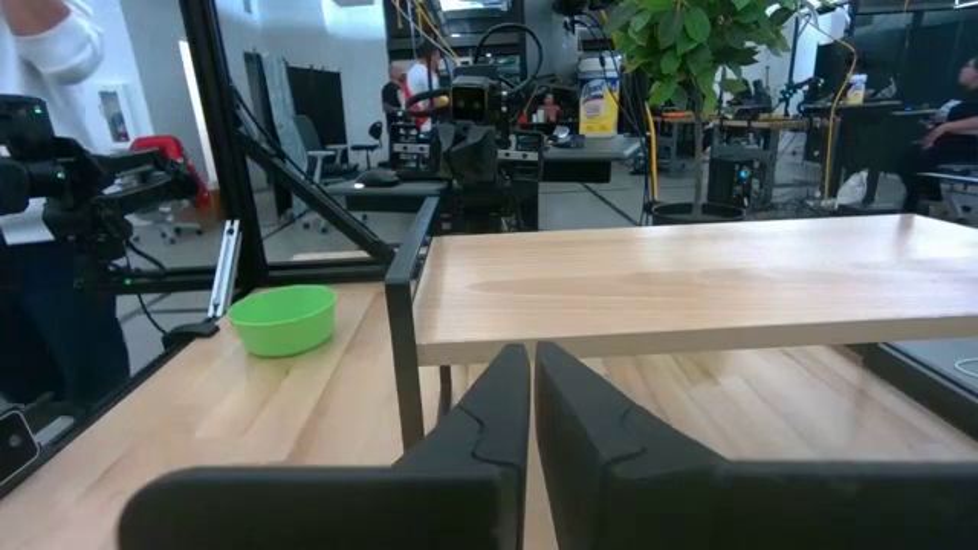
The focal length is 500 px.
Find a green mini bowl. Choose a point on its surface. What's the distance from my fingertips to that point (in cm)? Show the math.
Where the fingertips would meet: at (533, 363), depth ≈ 10.9 cm
Green mini bowl: at (300, 327), depth ≈ 52.7 cm
Ahead = object depth − fingertip depth = 52.7 − 10.9 = 41.8 cm
Right of the fingertips ≈ -20.7 cm
Down from the fingertips ≈ 3.3 cm
Straight-line distance = √(ahead² + right² + down²) = √(41.8² + (-20.7)² + 3.3²) = 46.8 cm
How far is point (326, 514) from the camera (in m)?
0.035
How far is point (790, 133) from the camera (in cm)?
500.0
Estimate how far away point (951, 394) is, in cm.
39.4
